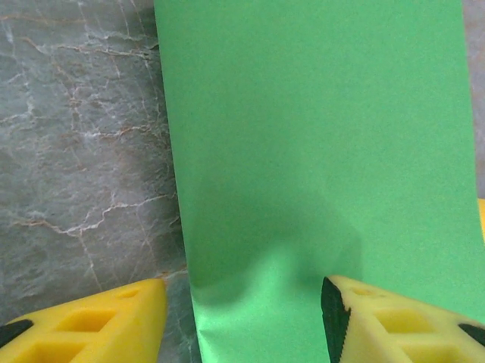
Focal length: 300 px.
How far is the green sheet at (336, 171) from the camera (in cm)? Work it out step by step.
Physical size ≈ 10.6 cm
Edges: (178, 187), (473, 158)
Size in pixels = √((473 − 178)² + (187 − 158)²) = 296 px
Distance from the camera = focal length × physical size / size in pixels = 300 × 10.6 / 296 = 10.7 cm
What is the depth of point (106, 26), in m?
0.109
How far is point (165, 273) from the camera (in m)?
0.108
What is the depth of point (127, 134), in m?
0.108
